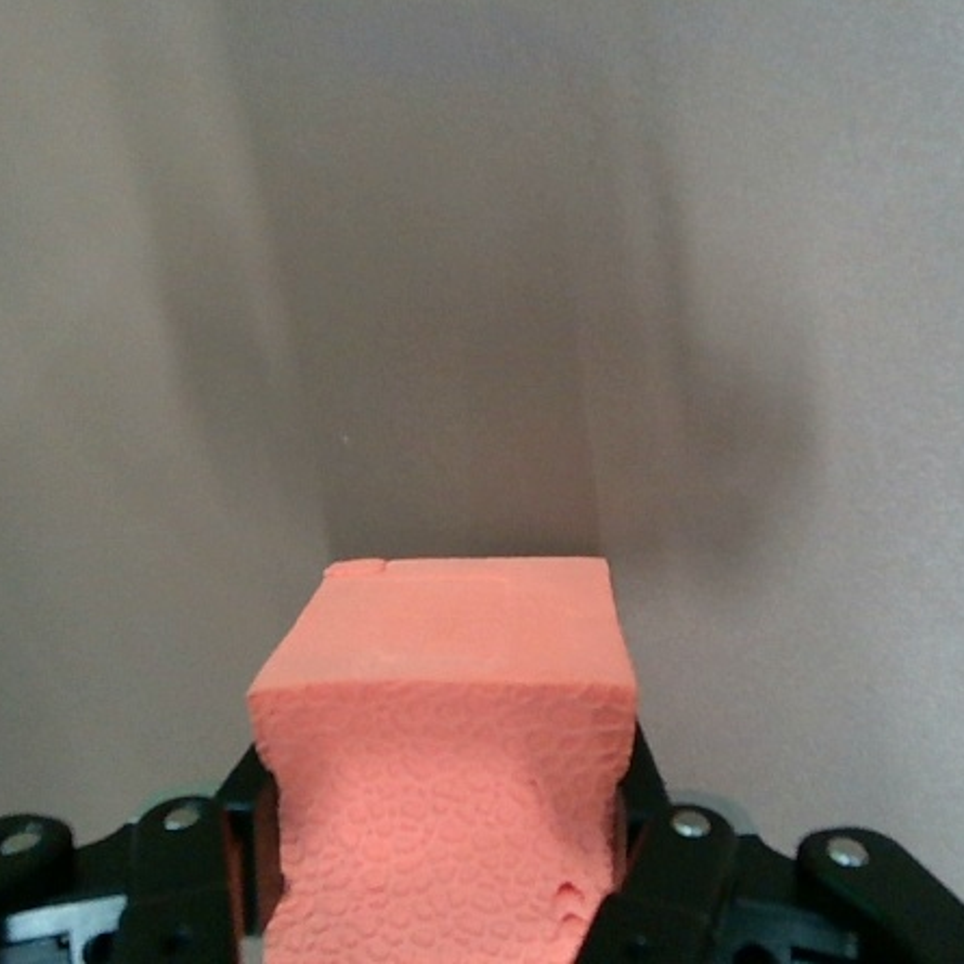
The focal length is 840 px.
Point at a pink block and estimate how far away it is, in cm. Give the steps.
Pixel: (445, 702)
Edges: (265, 761), (627, 761)
Apparent size = 627 - 265 = 362 px
Physical size ≈ 5.6 cm
Depth = focal length * physical size / apparent size = 840 * 5.6 / 362 = 13.0 cm
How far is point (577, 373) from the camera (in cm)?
17.7
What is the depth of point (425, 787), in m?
0.126
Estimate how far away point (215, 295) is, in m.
0.202
